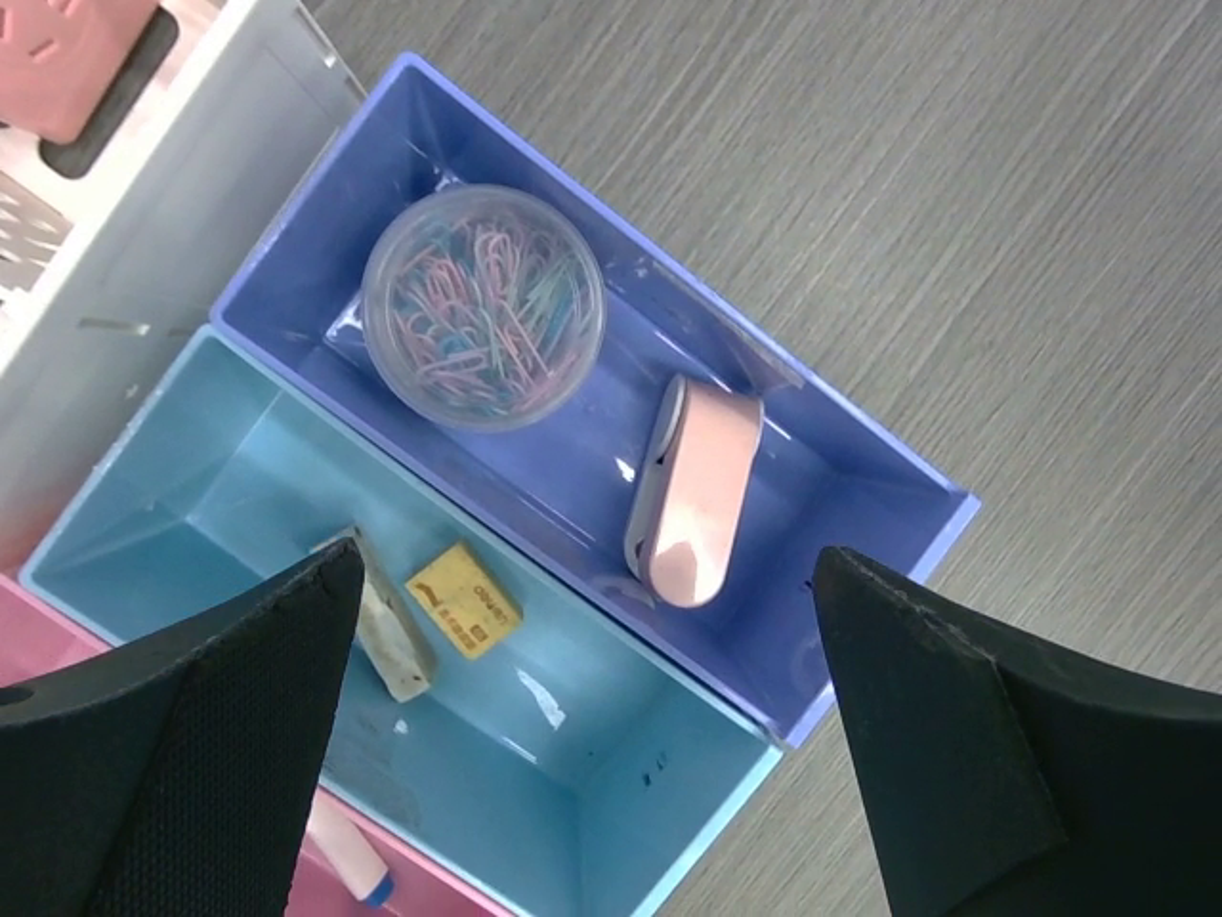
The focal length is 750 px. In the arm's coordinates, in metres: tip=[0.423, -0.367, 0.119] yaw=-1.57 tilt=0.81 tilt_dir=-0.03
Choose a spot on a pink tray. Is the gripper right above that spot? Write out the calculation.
Pink tray: at (44, 640)
Going straight down, the gripper lands at: (588, 498)
Error right in the picture ≈ -0.167 m
Error up in the picture ≈ -0.043 m
Picture right, in the arm's axes = (cos(yaw), sin(yaw)) = (cos(-1.57), sin(-1.57)) = (0.001, -1.000)
Picture up, in the arm's axes = (-sin(yaw), cos(yaw)) = (1.000, 0.001)
Move = error right × picture right + error up × picture up = -0.167 × (0.001, -1.000) + (-0.043) × (1.000, 0.001) = (-0.043, 0.167) m
Goal = tip + move = (0.423, -0.367) + (-0.043, 0.167) = (0.380, -0.200) m
Length of the move = √((-0.043)² + 0.167²) = 0.172 m
Lined up (within 0.02 m)? 0.172 ≥ 0.02, so no
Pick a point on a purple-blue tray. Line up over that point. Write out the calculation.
Purple-blue tray: at (833, 482)
Going straight down, the gripper lands at: (588, 498)
Error right in the picture ≈ 0.079 m
Error up in the picture ≈ 0.006 m
Picture right, in the arm's axes = (cos(yaw), sin(yaw)) = (cos(-1.57), sin(-1.57)) = (0.001, -1.000)
Picture up, in the arm's axes = (-sin(yaw), cos(yaw)) = (1.000, 0.001)
Move = error right × picture right + error up × picture up = 0.079 × (0.001, -1.000) + 0.006 × (1.000, 0.001) = (0.006, -0.079) m
Goal = tip + move = (0.423, -0.367) + (0.006, -0.079) = (0.429, -0.446) m
Length of the move = √(0.006² + (-0.079)²) = 0.079 m
Already lined up (within 0.02 m)? 0.079 ≥ 0.02, so no
